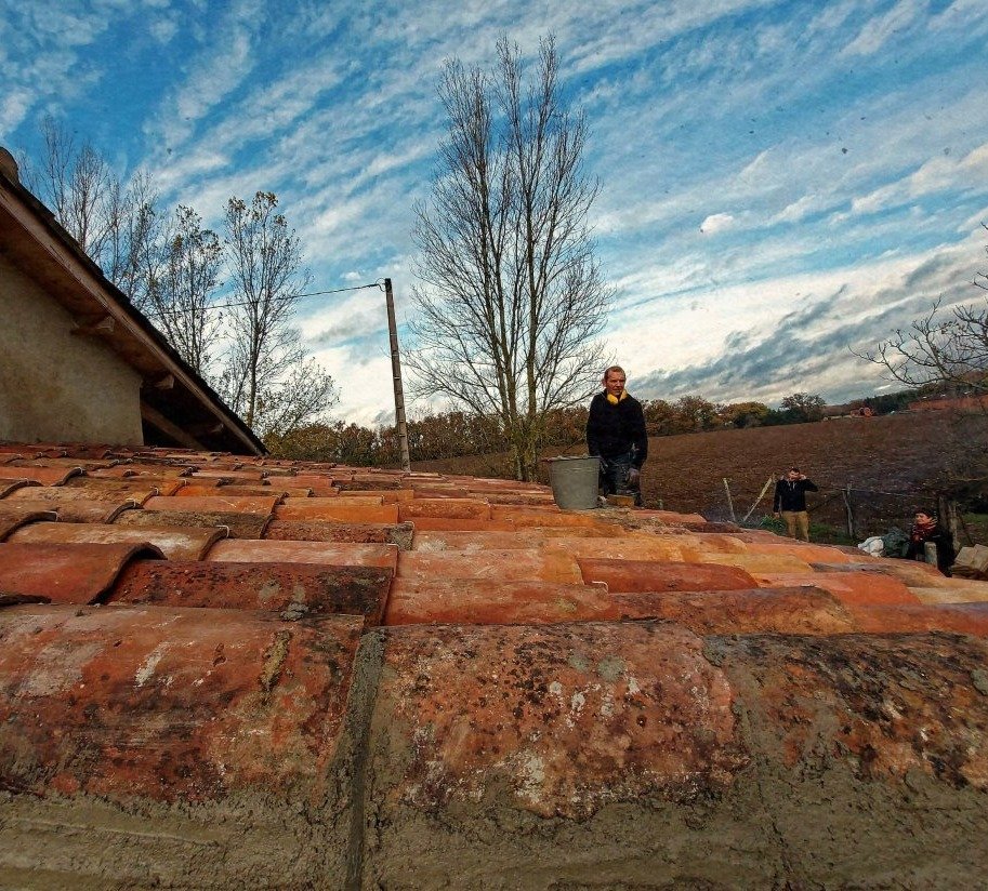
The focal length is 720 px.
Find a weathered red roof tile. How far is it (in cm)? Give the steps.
Location: (552, 717)
Edge pixels: (373, 720), (734, 717)
Apparent span = √((734 − 373)² + (720 − 717)²) = 361 px
True span ≈ 36.0 cm
Distance from the camera = focal length × true span ÷ apparent span = 720 × 36.0 ÷ 361 = 71.8 cm
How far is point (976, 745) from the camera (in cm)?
72.4
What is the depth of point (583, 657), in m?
0.736
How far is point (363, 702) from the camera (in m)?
0.719
